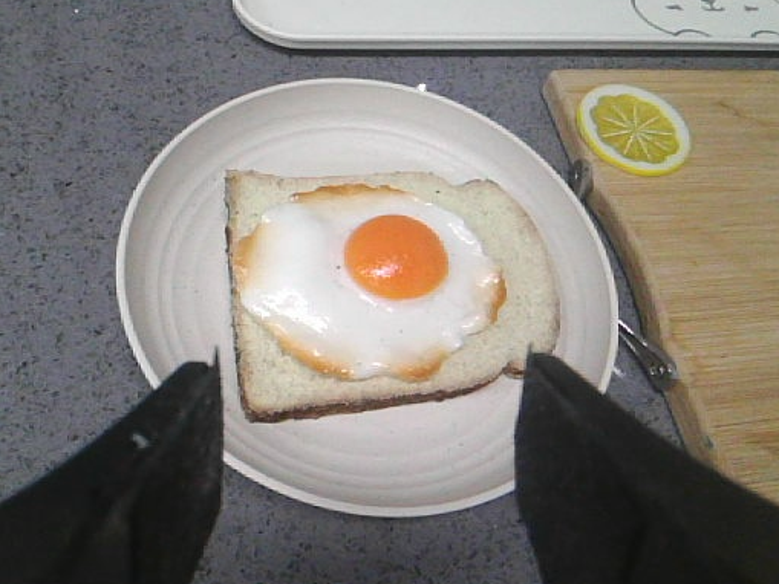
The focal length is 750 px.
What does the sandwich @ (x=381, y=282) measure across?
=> Maybe 13.5 centimetres.
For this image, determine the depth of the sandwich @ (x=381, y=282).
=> About 29.2 centimetres.
